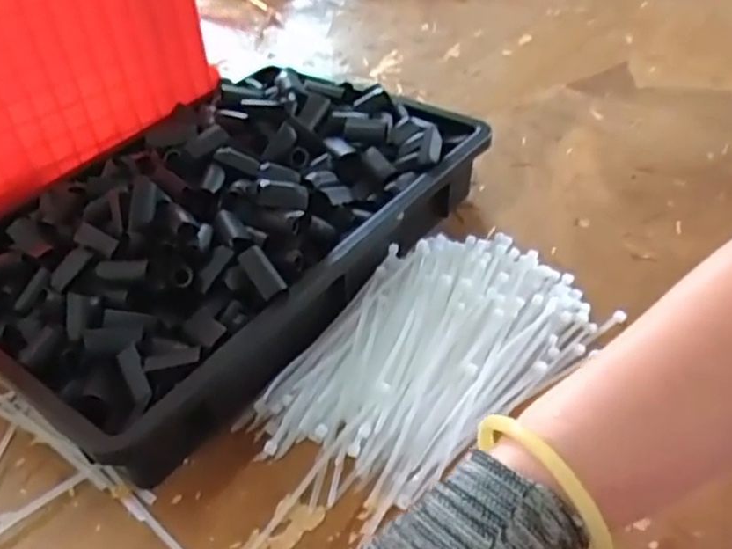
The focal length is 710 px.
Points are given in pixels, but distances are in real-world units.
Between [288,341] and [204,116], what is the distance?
0.219 m

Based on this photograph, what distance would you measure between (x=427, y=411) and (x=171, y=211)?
0.198 m

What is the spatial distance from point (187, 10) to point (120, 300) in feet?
0.942

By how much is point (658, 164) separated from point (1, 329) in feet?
1.690

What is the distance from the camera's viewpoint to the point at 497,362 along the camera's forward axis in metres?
0.436

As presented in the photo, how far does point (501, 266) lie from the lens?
1.586 feet

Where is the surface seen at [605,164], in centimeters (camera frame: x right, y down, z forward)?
(20.3, -9.3, 60.6)

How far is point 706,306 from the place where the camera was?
0.967ft

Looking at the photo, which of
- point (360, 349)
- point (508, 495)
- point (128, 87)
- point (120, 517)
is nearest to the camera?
point (508, 495)

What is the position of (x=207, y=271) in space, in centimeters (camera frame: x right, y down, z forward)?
(-9.6, -0.2, 42.5)

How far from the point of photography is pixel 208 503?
39.0cm

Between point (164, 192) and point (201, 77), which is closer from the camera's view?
point (164, 192)

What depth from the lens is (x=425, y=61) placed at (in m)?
0.767

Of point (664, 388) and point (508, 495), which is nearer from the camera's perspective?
point (508, 495)

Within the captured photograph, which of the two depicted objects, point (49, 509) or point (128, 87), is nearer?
point (49, 509)

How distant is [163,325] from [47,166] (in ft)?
0.772

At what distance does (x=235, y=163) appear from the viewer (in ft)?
1.590

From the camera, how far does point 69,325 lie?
0.399 meters

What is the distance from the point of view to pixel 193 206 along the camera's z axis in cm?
45.3

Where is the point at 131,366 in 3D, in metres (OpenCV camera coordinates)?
(-0.130, 0.051, 0.389)

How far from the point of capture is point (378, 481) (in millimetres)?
389

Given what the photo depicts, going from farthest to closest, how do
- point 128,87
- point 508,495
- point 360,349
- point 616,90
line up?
point 616,90, point 128,87, point 360,349, point 508,495

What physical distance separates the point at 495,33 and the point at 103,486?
64.2 centimetres
